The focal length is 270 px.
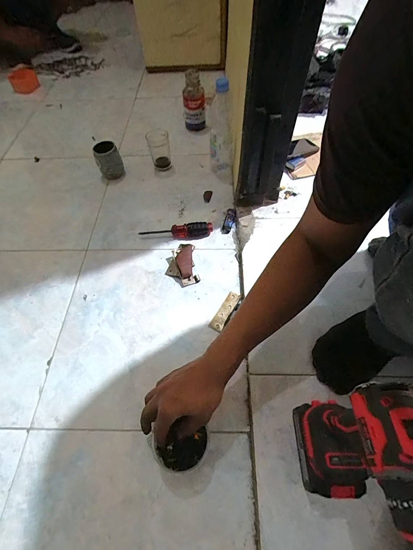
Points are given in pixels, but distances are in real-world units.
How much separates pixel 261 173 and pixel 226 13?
3.233ft

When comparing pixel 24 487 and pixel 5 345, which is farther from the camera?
pixel 5 345

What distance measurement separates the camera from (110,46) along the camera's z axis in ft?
4.590

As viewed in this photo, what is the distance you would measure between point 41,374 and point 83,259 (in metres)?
0.279

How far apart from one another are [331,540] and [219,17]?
64.61 inches

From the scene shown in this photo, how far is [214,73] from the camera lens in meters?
1.208

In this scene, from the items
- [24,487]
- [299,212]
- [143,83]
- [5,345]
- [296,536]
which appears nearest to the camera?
[296,536]

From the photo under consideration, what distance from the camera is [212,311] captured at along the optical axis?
58.1cm

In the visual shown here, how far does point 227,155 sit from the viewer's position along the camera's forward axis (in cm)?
81.4

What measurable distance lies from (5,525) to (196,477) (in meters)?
0.292

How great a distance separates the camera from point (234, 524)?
396mm

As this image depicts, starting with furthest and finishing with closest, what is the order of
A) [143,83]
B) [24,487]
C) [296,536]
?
[143,83] → [24,487] → [296,536]

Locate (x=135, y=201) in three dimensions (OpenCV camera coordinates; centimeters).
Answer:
(-21.1, -21.8, 78.7)

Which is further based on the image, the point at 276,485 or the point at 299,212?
the point at 299,212

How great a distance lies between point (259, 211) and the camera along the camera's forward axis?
72.3 cm

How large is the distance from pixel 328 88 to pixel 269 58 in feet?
2.235

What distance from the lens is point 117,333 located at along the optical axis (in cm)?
56.0

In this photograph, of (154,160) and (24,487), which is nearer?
(24,487)

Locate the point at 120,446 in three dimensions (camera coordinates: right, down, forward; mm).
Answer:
(-146, 291, 453)

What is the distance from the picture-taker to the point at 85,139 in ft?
3.151

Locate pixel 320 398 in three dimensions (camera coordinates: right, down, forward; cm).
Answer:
(20.1, 21.8, 47.0)

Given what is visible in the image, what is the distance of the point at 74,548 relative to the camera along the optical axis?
0.388 m

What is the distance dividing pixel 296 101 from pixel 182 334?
20.31 inches
